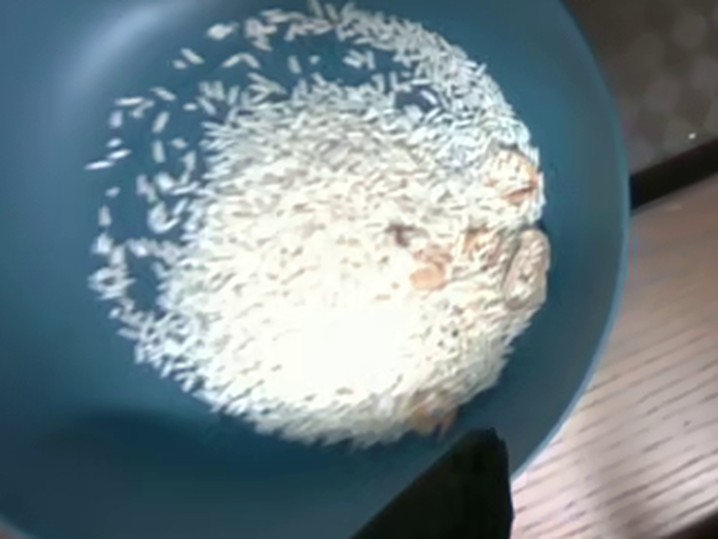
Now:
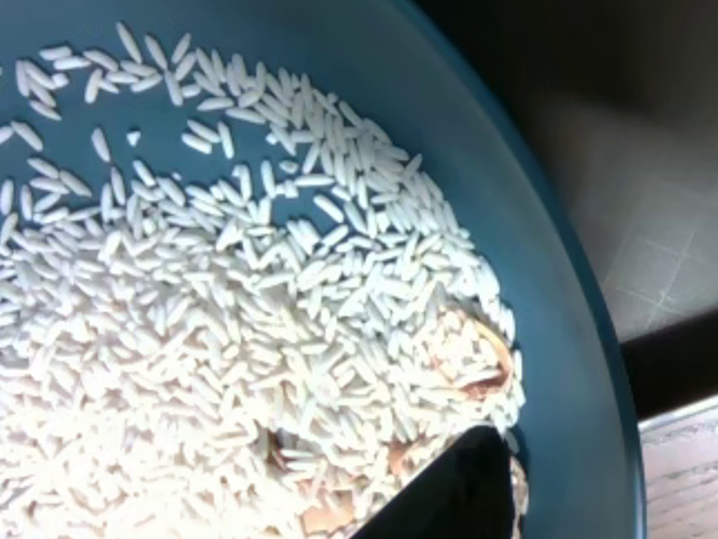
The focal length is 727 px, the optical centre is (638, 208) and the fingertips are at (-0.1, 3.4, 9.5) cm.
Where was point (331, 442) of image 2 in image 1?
[433, 228]
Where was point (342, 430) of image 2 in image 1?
[439, 222]
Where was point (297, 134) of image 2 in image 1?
[412, 55]
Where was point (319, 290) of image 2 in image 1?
[423, 143]
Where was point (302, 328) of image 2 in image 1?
[415, 163]
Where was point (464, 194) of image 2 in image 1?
[509, 85]
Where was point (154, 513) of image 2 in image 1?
[322, 279]
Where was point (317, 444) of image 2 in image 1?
[425, 229]
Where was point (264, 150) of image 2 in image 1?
[392, 65]
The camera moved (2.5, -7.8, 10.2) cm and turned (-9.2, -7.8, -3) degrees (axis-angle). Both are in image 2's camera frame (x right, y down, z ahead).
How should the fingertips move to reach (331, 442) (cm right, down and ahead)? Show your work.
Same point in image 1: (433, 228)
Lens distortion: small
Corrected for the turn = (433, 228) rotated by (9.2, 7.8, 3) degrees = (538, 104)
Disparity in y = 104 - 442 = -338 px
Pixels from centre = 104 - 208 = -104 px
Depth = (focal length * move down - pixels from centre * move ahead) / disparity = (727 * (-7.8) - (-104) * 10.2) / (-338) = (-5670.6 - (-1060.8)) / (-338) = -4609.8 / (-338) = 13.6 cm
Right of the camera = (x - centre x) * depth / focal length = (331 - 638) * 13.6 / 727 = -5.7 cm
Down from the camera = (y - centre y) * depth / focal length = (442 - 208) * 13.6 / 727 = 4.4 cm
From the fingertips = (right, down, depth) - fingertips = (-5.7, 4.4, 13.6) - (-0.1, 3.4, 9.5) = (-5.6, 1.0, 4.1) cm
Between the fingers? no
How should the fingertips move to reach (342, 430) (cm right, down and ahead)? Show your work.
Same point in image 1: (439, 222)
Lens distortion: small
Corrected for the turn = (439, 222) rotated by (9.2, 7.8, 3) degrees = (543, 98)
Disparity in y = 98 - 430 = -332 px
Pixels from centre = 98 - 208 = -110 px
Depth = (focal length * move down - pixels from centre * move ahead) / disparity = (727 * (-7.8) - (-110) * 10.2) / (-332) = (-5670.6 - (-1122)) / (-332) = -4548.6 / (-332) = 13.7 cm
Right of the camera = (x - centre x) * depth / focal length = (342 - 638) * 13.7 / 727 = -5.6 cm
Down from the camera = (y - centre y) * depth / focal length = (430 - 208) * 13.7 / 727 = 4.2 cm
From the fingertips = (right, down, depth) - fingertips = (-5.6, 4.2, 13.7) - (-0.1, 3.4, 9.5) = (-5.5, 0.8, 4.2) cm
Between the fingers? no
